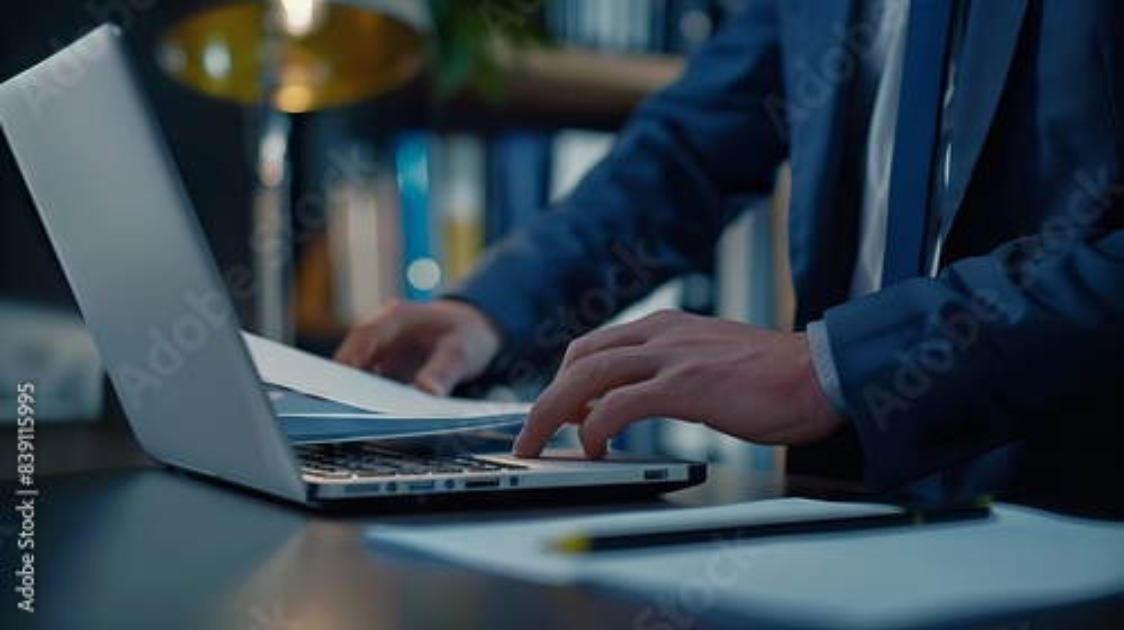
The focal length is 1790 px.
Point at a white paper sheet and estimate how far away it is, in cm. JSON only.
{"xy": [360, 385], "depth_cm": 133.5}
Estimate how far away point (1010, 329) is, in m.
1.19
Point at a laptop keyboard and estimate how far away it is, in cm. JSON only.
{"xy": [385, 462], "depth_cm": 118.5}
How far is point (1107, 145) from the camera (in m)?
1.35
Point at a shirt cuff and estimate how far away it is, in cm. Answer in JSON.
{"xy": [826, 365], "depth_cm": 119.3}
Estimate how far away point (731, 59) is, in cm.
190.3
